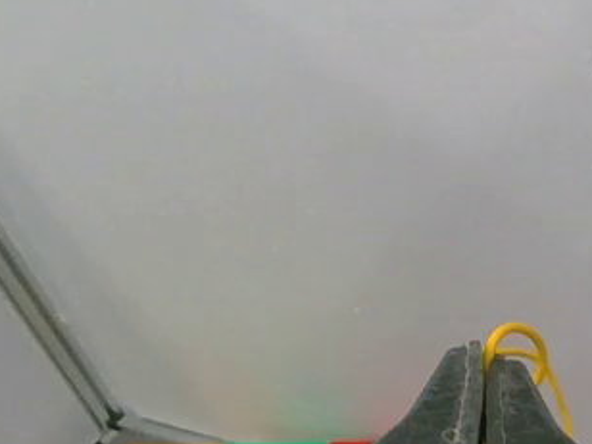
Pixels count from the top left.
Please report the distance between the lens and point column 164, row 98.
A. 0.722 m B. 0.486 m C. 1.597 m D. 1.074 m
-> A.
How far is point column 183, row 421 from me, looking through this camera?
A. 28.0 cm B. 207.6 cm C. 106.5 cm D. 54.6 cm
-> C.
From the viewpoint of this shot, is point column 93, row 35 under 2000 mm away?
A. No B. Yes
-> B.
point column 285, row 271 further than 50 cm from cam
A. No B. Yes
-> B.
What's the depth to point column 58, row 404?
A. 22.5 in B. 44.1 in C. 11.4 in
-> B.
